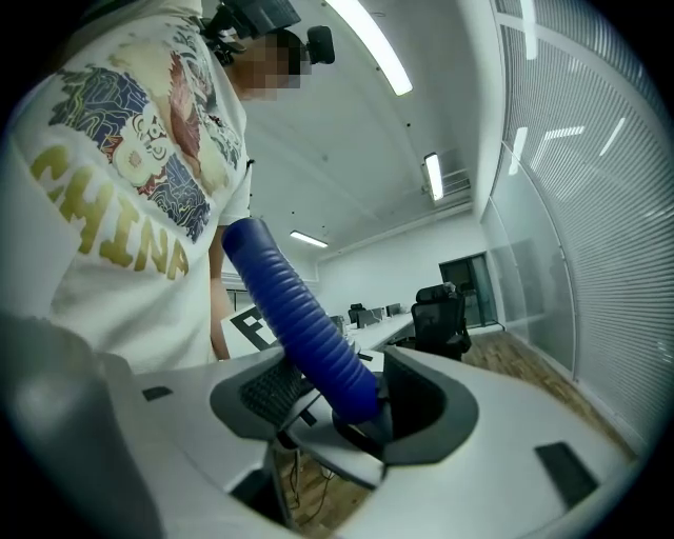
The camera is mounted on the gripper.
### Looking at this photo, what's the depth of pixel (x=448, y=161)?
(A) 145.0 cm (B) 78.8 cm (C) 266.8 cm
(C)

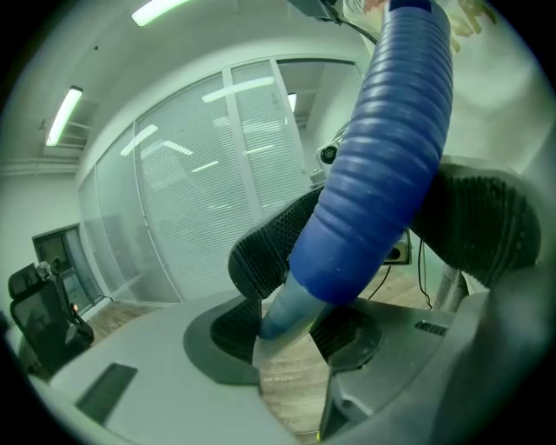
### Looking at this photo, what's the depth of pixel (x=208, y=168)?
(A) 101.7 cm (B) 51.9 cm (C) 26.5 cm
(A)

